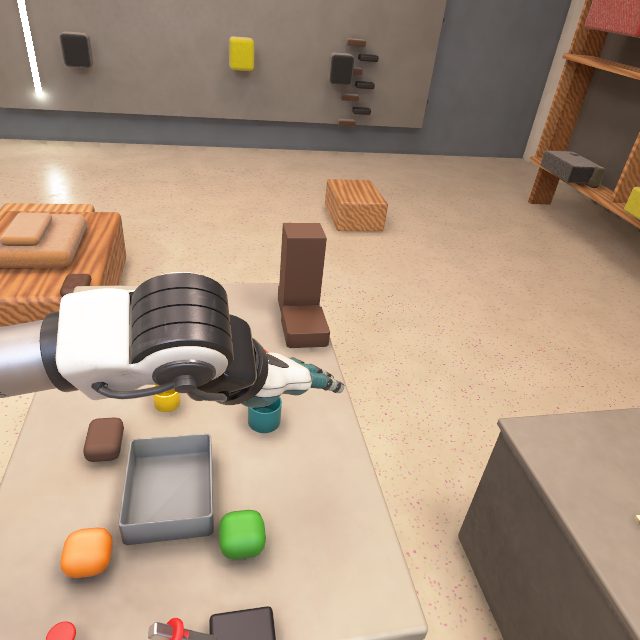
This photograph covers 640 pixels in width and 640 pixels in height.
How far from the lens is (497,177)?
18.934ft

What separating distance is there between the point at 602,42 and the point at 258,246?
3416 millimetres

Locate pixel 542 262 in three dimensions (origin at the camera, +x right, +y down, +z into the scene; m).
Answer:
(1.749, -0.452, 4.050)

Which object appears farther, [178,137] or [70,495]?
[178,137]

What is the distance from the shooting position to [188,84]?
17.010 ft

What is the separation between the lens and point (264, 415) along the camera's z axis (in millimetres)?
1133

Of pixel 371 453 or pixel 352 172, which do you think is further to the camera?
pixel 352 172

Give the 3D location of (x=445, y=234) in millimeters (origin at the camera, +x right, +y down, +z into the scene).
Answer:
(1054, -718, 4327)

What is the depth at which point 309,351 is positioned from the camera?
1.430 meters

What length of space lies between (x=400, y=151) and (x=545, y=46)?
193.1 centimetres

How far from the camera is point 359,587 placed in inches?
35.17

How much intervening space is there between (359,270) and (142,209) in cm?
187.7

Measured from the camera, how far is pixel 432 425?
2450 mm

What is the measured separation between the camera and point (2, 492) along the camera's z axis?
981 mm

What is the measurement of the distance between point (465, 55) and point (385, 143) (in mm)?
1244

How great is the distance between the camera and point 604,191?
419.6 centimetres

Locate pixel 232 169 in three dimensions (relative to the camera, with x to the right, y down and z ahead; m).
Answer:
(-0.879, -1.512, 5.177)

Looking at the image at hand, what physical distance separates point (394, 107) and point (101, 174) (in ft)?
10.359

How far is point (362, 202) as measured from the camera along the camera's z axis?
4076 millimetres

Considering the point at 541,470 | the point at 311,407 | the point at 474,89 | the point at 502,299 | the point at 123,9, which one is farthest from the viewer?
the point at 474,89

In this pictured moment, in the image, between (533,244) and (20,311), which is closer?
(20,311)

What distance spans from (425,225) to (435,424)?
2.412m

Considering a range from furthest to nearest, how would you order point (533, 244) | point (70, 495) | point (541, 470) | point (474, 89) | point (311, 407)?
point (474, 89) > point (533, 244) > point (541, 470) > point (311, 407) > point (70, 495)
